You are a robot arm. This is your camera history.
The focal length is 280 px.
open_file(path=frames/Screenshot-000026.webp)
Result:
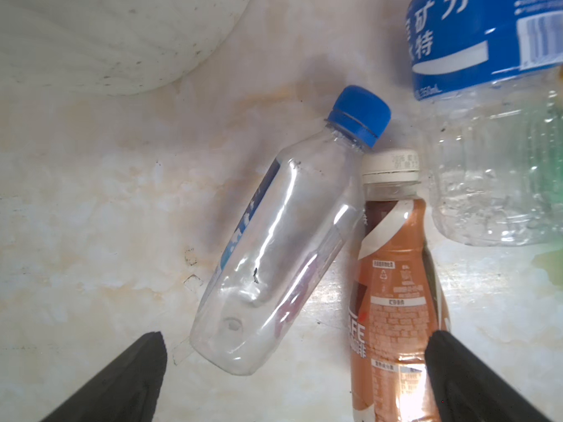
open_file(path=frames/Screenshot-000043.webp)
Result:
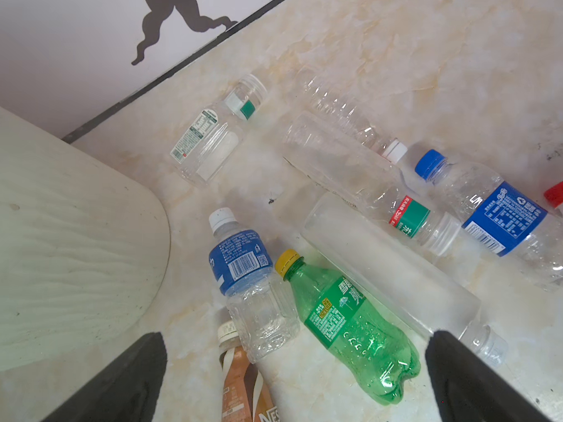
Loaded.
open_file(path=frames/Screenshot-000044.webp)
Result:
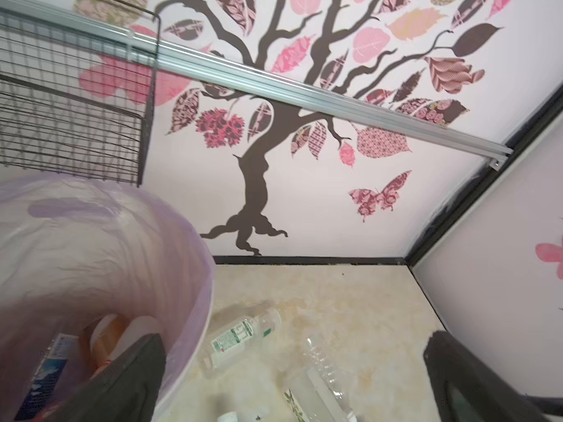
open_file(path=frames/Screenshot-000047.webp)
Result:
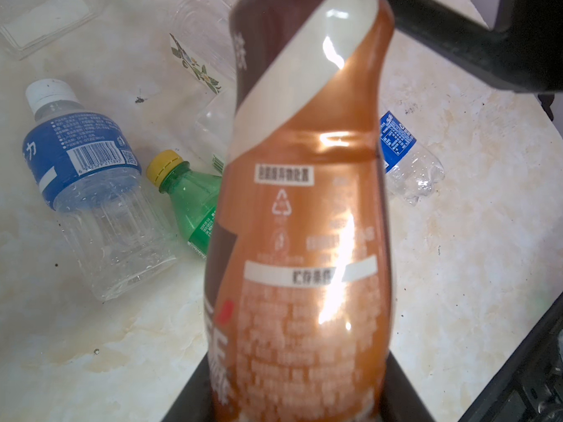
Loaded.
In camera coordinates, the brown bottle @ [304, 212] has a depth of 5.3 cm.
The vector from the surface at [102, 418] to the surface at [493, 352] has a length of 38.1 cm.
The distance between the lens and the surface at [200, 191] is 22.4 cm.
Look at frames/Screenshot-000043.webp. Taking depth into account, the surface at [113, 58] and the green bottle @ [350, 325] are 53.4 cm apart.
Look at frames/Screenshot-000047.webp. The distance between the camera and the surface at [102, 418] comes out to 21.9 cm.
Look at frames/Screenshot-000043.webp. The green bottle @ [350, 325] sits 26.1 cm from the camera.
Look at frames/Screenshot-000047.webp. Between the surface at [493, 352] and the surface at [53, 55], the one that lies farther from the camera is the surface at [493, 352].
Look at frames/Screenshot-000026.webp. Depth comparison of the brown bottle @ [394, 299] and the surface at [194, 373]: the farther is the surface at [194, 373].
